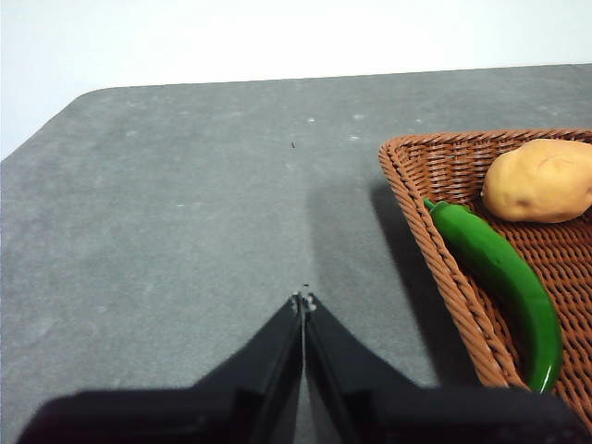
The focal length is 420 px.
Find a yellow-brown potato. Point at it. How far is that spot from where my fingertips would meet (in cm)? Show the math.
Where the fingertips would meet: at (302, 307), depth: about 13.3 cm
Yellow-brown potato: at (539, 182), depth: about 30.1 cm
Forward = object depth - fingertip depth = 30.1 - 13.3 = 16.8 cm
Right of the fingertips: about 16.9 cm
Down from the fingertips: about -5.5 cm
Straight-line distance = sqrt(forward^2 + right^2 + down^2) = sqrt(16.8^2 + 16.9^2 + (-5.5)^2) = 24.5 cm
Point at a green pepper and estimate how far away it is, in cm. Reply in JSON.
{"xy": [475, 244], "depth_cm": 27.8}
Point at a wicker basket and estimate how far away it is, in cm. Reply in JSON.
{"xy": [438, 166], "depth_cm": 37.1}
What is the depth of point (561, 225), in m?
0.331
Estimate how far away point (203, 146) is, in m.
0.508
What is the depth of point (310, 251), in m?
0.338
